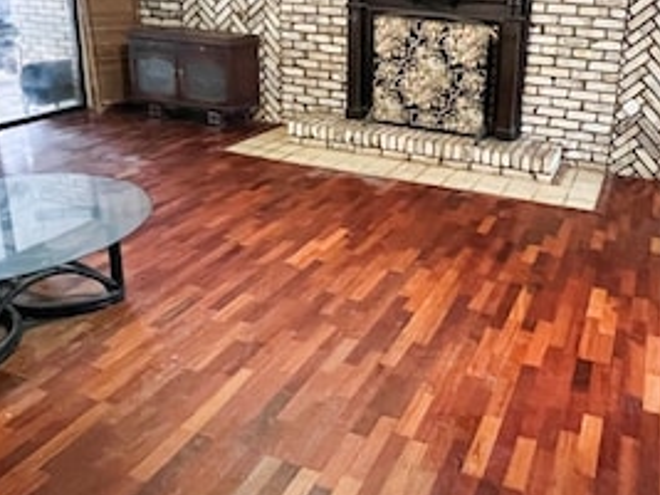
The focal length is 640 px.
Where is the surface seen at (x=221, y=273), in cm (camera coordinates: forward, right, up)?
(313, -46, -9)

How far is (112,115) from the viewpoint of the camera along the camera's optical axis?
5739mm

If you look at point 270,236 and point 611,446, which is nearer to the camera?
point 611,446

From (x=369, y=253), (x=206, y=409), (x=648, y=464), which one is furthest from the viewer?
(x=369, y=253)

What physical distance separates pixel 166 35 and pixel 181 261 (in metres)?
2.80

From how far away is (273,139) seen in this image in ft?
16.5

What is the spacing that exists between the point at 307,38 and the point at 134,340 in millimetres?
3250

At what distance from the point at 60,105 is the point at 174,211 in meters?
2.66

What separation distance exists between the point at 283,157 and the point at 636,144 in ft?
8.28

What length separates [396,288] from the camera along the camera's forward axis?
2941 mm

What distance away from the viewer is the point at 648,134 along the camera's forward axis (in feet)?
13.4

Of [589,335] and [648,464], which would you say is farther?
[589,335]

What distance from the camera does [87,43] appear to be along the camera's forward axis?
566 centimetres

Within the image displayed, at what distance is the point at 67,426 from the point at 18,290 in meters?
0.72

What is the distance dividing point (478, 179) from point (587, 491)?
261cm

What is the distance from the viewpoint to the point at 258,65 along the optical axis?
5.40 m

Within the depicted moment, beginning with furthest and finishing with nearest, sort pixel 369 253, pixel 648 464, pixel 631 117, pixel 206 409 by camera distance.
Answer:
pixel 631 117
pixel 369 253
pixel 206 409
pixel 648 464

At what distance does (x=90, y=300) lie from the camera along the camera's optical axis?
2889 mm

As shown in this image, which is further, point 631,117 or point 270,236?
point 631,117

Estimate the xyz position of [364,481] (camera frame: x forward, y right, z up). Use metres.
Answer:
(1.97, 0.12, -0.64)

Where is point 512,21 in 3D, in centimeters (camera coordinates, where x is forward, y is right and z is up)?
(414, 128, 159)

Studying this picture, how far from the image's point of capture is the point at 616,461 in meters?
1.94

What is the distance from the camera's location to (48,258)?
8.33ft
